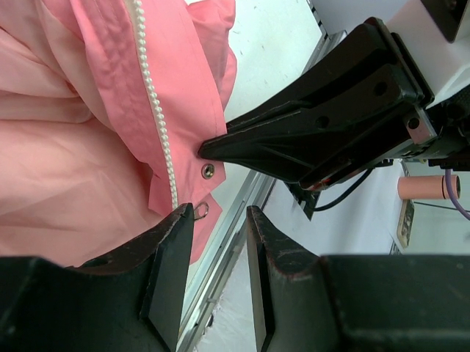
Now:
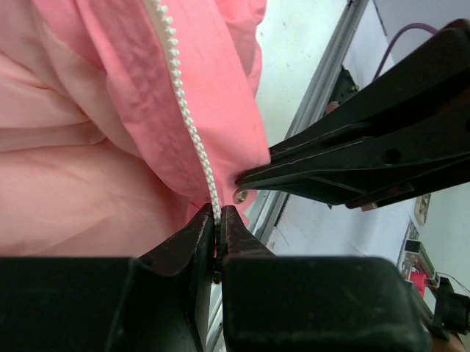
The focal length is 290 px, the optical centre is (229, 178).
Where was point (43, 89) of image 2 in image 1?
[37, 63]
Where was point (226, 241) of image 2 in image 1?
on the gripper
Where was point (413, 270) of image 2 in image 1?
hidden
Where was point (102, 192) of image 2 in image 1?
[82, 161]
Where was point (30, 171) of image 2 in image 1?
[19, 137]
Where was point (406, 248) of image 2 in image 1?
hidden
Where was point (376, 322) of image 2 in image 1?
on the gripper
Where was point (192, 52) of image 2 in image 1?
[160, 32]
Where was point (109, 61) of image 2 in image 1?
[92, 34]
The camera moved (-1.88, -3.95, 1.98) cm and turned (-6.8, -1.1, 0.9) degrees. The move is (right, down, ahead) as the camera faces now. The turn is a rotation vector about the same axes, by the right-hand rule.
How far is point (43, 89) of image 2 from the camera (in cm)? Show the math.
In image 1: (37, 63)
Lens distortion: small
With the camera's turn undone = (37, 63) rotated by (6.8, 1.1, -0.9) degrees = (32, 26)
Parallax in y = 26 - 89 = -63 px
Pixels from centre = 26 - 178 = -152 px
Depth = (focal length * move down - pixels from centre * move ahead) / parallax = (290 * (-3.95) - (-152) * 1.98) / (-63) = (-1145.5 - (-300.96)) / (-63) = -844.54 / (-63) = 13.4 cm
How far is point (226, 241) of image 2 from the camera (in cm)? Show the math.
In image 1: it moves with the camera, so can't triangulate
Depth by eye: about 9.4 cm
